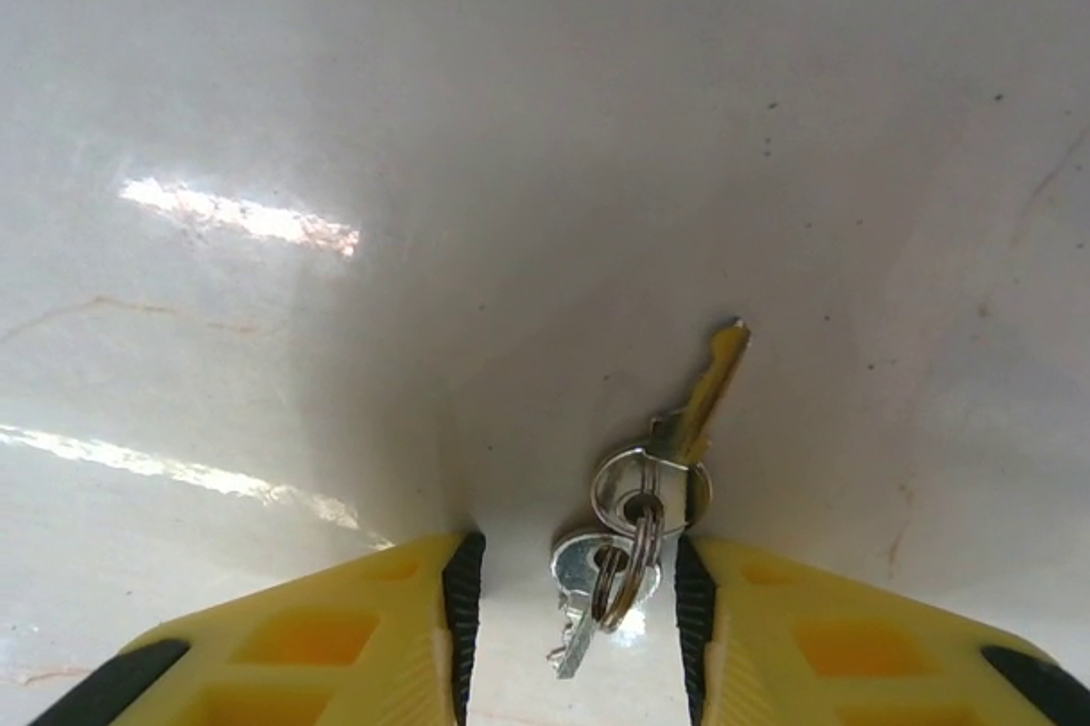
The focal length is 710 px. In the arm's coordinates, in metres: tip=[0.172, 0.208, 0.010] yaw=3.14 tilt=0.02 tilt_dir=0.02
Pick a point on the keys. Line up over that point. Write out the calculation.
Keys: pixel (624, 526)
Where the gripper would land: (580, 569)
Offset right in the picture ≈ 0.005 m
Offset up in the picture ≈ 0.011 m
Picture right, in the arm's axes = (cos(yaw), sin(yaw)) = (cos(3.14), sin(3.14)) = (-1.000, 0.002)
Picture up, in the arm's axes = (-sin(yaw), cos(yaw)) = (-0.002, -1.000)
Move = offset right × picture right + offset up × picture up = 0.005 × (-1.000, 0.002) + 0.011 × (-0.002, -1.000) = (-0.005, -0.011) m
Target = tip + move = (0.172, 0.208) + (-0.005, -0.011) = (0.167, 0.197) m
Length of the move = √((-0.005)² + (-0.011)²) = 0.012 m
Lined up before the move (within 0.02 m)? 0.012 < 0.02, so yes
